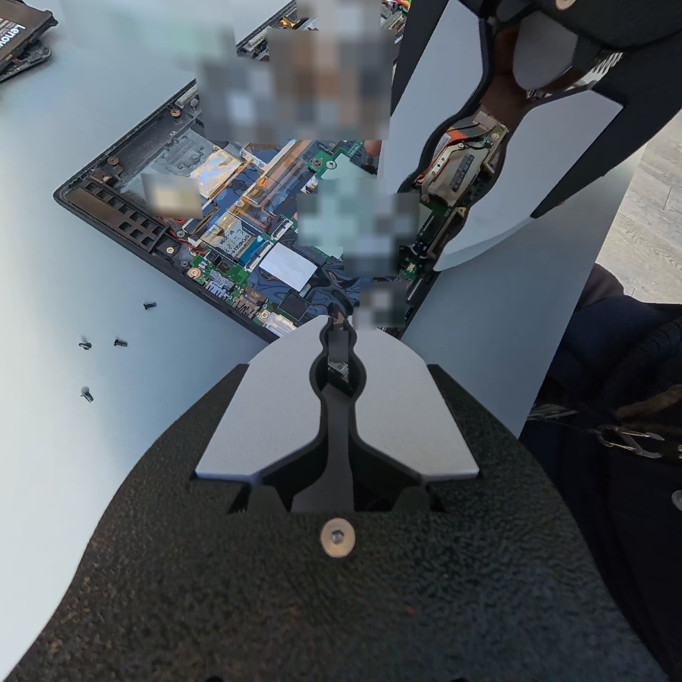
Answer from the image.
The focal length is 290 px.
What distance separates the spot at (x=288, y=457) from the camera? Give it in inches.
2.6 inches

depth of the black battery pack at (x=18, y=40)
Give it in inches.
7.1 inches

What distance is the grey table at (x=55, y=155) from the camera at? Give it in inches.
7.1 inches

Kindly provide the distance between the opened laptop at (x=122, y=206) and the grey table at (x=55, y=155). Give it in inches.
2.5 inches

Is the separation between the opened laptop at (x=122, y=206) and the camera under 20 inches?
yes

